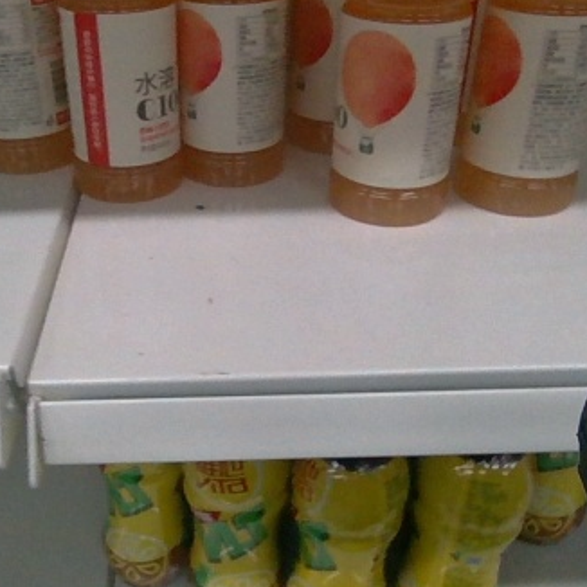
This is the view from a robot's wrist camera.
### What's the fingertip-to-target distance if the target is the shelf joint at <20, 404> in cm? Say it as you would aloud.
twenty centimetres

